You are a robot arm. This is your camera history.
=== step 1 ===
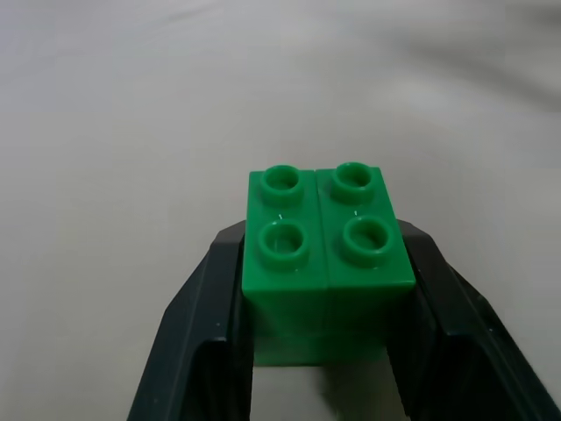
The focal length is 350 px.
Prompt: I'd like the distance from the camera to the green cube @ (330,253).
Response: 0.067 metres, roughly.

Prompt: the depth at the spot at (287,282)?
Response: Somewhere near 0.063 metres.

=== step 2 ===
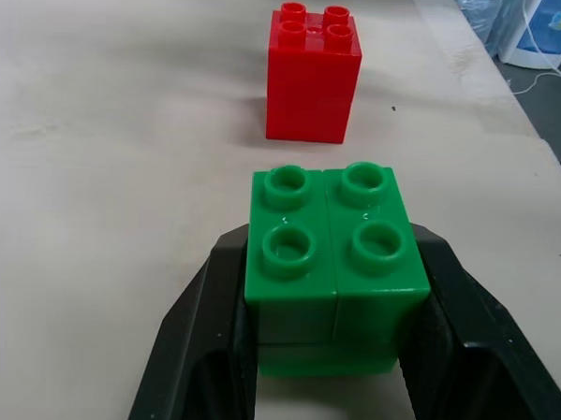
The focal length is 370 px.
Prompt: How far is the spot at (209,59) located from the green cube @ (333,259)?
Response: Close to 0.142 metres.

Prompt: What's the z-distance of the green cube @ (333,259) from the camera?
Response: Close to 0.069 metres.

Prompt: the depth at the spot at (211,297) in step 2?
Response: About 0.068 metres from the camera.

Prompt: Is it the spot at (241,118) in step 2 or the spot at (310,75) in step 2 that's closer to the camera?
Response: The closer one is the spot at (310,75) in step 2.

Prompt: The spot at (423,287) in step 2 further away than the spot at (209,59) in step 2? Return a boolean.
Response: false

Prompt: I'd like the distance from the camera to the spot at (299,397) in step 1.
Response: 0.075 metres from the camera.

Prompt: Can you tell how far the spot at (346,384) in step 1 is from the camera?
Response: Around 0.077 metres.

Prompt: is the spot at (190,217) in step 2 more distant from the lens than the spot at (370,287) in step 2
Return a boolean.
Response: true

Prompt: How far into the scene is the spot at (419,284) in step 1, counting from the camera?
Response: Around 0.065 metres.

